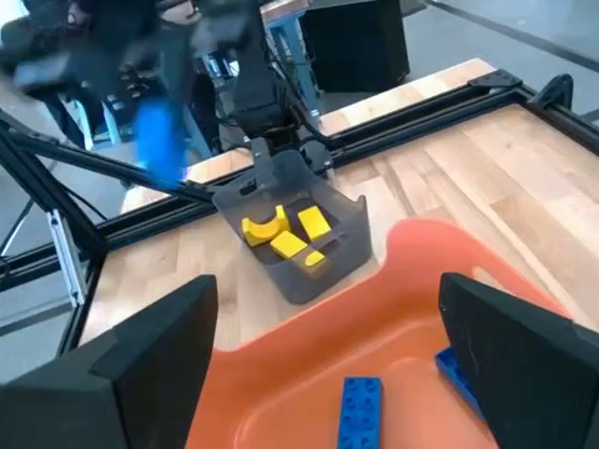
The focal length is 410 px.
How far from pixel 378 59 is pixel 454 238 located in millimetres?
2322

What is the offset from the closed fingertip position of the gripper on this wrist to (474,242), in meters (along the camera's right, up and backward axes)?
(0.123, 0.004, -0.195)

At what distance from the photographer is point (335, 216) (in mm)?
533

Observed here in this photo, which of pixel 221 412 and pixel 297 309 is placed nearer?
pixel 221 412

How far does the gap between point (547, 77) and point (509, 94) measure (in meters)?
1.959

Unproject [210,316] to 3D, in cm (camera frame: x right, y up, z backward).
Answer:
(-2.2, -2.2, -9.7)

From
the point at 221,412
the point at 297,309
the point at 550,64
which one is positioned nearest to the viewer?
the point at 221,412

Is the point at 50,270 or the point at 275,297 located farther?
the point at 50,270

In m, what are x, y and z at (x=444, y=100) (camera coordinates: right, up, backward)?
(0.237, 0.203, -0.652)

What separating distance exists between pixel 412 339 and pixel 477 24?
3.219m

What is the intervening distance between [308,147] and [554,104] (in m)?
0.355

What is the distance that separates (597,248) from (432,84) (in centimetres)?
43.1

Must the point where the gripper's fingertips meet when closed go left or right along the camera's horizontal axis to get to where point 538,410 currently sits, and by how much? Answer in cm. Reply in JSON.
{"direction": "right", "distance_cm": 3.2}

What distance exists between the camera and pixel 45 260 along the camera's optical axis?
691 millimetres

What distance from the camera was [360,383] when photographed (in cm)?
36.3

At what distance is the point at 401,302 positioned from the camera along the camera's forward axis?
39.0cm

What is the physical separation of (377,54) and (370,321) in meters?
2.301

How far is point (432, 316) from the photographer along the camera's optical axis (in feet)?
1.291

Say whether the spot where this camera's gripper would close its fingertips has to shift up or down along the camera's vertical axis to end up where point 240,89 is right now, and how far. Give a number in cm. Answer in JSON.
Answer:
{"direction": "up", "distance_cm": 19.5}

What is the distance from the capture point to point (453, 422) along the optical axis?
0.325 metres

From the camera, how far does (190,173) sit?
766 millimetres

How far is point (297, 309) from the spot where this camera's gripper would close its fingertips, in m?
0.365

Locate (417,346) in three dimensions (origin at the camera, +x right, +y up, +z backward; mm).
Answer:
(112, -115, -381)

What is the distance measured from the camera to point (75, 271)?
1.989ft

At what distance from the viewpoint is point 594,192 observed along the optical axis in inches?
17.73

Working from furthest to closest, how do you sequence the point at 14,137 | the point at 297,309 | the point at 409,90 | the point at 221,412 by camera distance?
the point at 409,90, the point at 14,137, the point at 297,309, the point at 221,412

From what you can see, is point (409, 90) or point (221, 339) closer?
point (221, 339)
